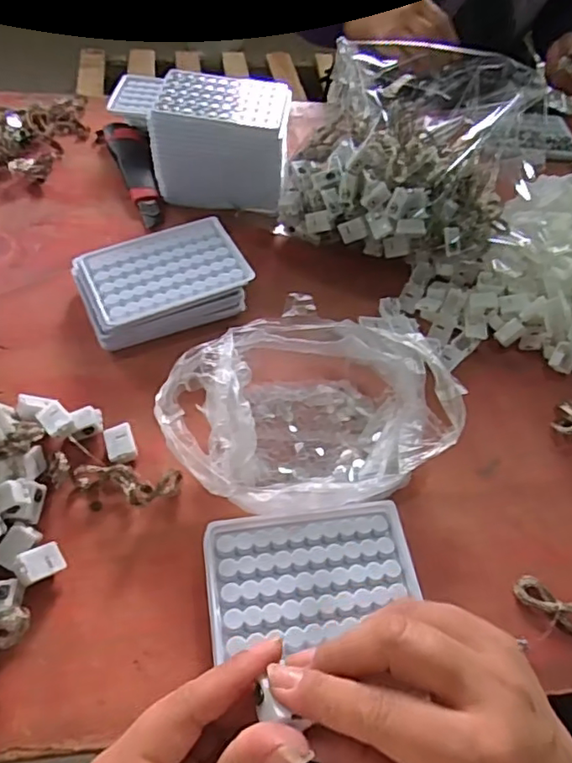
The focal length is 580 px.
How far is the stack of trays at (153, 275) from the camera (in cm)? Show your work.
Endpoints: (84, 308), (246, 260)
Real span ≈ 15.0 cm
Span in the image = √((246 − 84)² + (308 − 260)²) = 169 px
Depth = focal length × real span ÷ span in the image = 580 × 15.0 ÷ 169 = 51.5 cm
